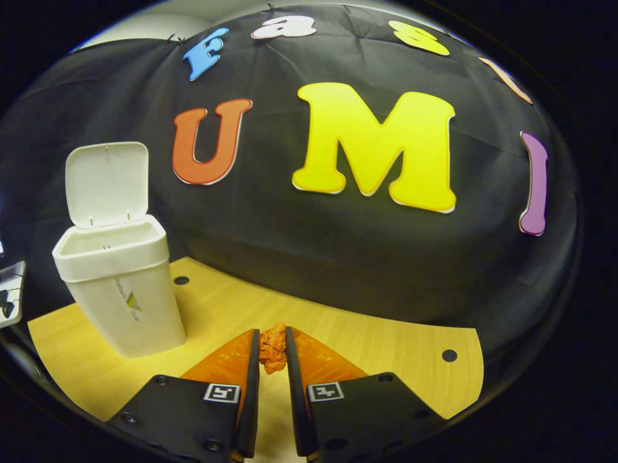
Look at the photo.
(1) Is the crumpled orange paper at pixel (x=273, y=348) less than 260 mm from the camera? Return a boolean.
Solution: True
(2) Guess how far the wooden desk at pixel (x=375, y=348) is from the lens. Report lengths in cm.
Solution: Its depth is about 41.5 cm.
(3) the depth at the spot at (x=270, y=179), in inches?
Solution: Approximately 19.4 in.
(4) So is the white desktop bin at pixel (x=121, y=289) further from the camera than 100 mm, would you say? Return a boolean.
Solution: True
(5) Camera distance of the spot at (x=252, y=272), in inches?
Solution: The depth is 24.3 in.
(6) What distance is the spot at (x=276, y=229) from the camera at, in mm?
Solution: Its depth is about 525 mm.
